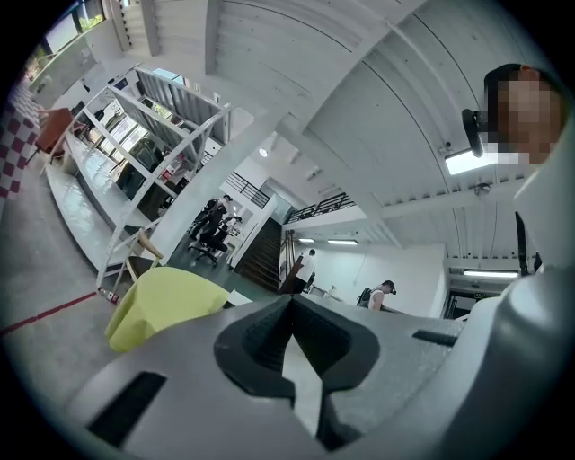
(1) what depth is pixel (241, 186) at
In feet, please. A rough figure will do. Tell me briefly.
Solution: Roughly 24 ft.
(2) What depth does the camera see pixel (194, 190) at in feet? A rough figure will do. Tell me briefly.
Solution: 4 ft or so.
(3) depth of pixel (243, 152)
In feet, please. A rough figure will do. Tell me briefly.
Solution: Roughly 5 ft.
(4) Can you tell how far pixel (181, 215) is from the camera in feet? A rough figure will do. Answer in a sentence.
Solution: It's about 4 ft away.
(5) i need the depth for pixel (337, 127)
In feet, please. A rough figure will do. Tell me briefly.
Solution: Roughly 5 ft.
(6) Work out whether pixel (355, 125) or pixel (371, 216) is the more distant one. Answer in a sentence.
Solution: Pixel (371, 216) sits farther back.
